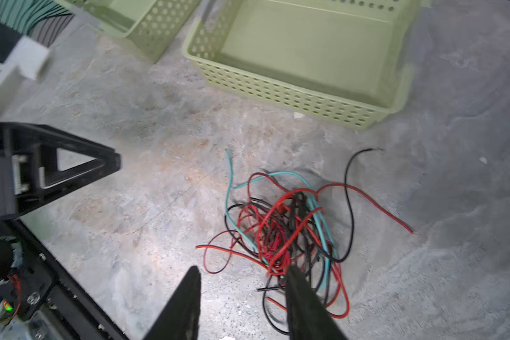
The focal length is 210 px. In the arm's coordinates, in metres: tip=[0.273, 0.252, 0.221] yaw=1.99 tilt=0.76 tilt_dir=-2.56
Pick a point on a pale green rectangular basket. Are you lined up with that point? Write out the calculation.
Pale green rectangular basket: pixel (298, 35)
Spot straight below the gripper: (264, 241)
Offset right in the picture ≈ 0.069 m
Offset up in the picture ≈ 0.320 m
Picture right, in the arm's axes = (cos(yaw), sin(yaw)) = (cos(1.99), sin(1.99)) = (-0.407, 0.913)
Picture up, in the arm's axes = (-sin(yaw), cos(yaw)) = (-0.913, -0.407)
Move = offset right · picture right + offset up · picture up = 0.069 · (-0.407, 0.913) + 0.320 · (-0.913, -0.407) = (-0.320, -0.067) m
Target = tip + move = (0.273, 0.252) + (-0.320, -0.067) = (-0.047, 0.185) m
Distance to move = √((-0.320)² + (-0.067)²) = 0.327 m
Lined up (within 0.02 m)? 0.327 ≥ 0.02, so no
